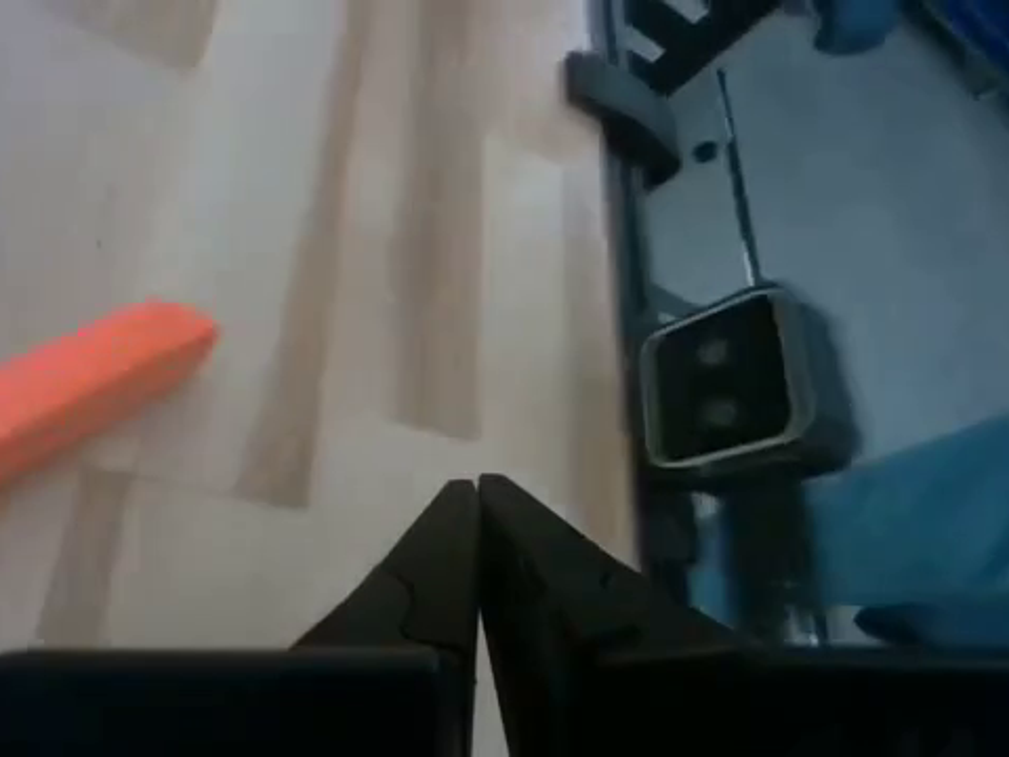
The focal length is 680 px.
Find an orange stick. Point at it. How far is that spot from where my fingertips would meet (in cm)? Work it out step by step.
Where the fingertips would meet: at (482, 505), depth ≈ 11.0 cm
Orange stick: at (26, 404), depth ≈ 11.1 cm
Ahead = object depth − fingertip depth = 11.1 − 11.0 = 0.1 cm
Right of the fingertips ≈ -7.5 cm
Down from the fingertips ≈ -1.6 cm
Total distance = √(ahead² + right² + down²) = √(0.1² + (-7.5)² + (-1.6)²) = 7.7 cm
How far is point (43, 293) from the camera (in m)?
0.13
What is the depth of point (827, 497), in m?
0.17
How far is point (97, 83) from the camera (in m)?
0.15
